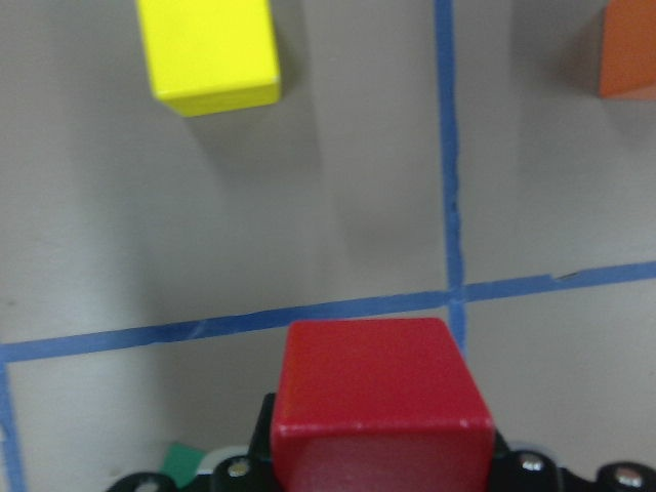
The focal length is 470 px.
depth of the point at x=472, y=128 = 0.248 metres
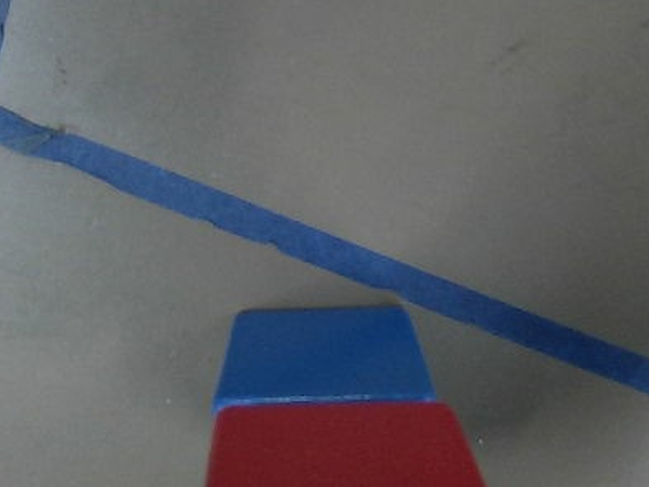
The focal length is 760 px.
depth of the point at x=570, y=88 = 0.195 metres
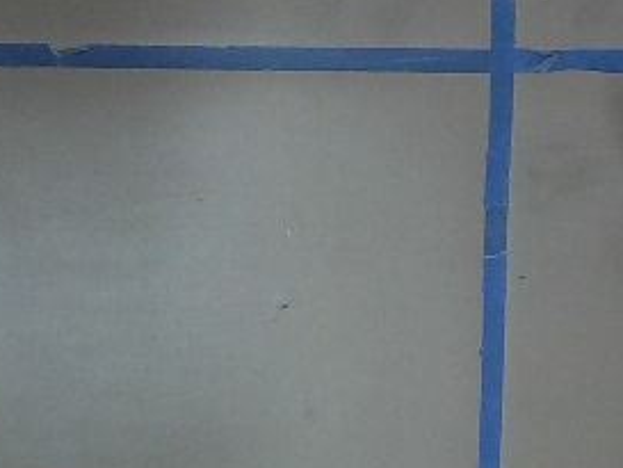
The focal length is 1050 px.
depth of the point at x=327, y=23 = 0.444 metres
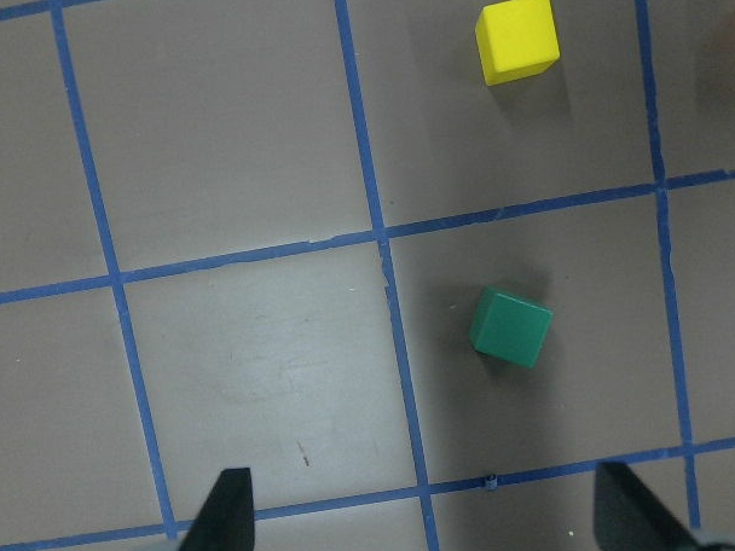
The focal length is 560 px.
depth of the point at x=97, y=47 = 0.480 metres
